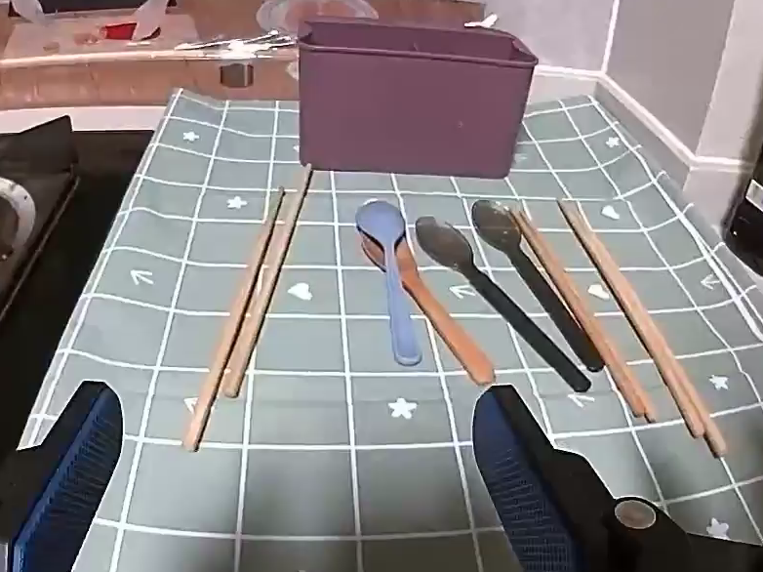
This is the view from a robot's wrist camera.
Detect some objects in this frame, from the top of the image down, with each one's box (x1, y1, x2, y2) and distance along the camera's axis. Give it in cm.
- purple plastic bin: [299, 19, 536, 178]; 44.6 cm
- wooden chopstick: [221, 166, 314, 398]; 31.7 cm
- black spoon: [471, 199, 603, 373]; 42.2 cm
- wooden chopstick: [559, 200, 727, 459]; 26.1 cm
- blue spoon: [355, 200, 422, 366]; 40.9 cm
- wooden chopstick: [511, 208, 654, 421]; 28.6 cm
- black spoon: [414, 217, 591, 392]; 40.1 cm
- brown wooden spoon: [360, 233, 495, 387]; 30.1 cm

